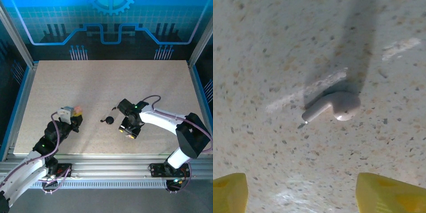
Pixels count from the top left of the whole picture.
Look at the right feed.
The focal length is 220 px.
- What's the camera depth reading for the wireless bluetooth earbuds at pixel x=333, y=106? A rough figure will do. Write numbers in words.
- one hundred fourteen millimetres
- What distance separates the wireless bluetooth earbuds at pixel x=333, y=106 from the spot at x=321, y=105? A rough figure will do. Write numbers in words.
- seven millimetres
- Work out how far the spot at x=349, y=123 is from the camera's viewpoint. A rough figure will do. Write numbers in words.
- one hundred twenty-eight millimetres
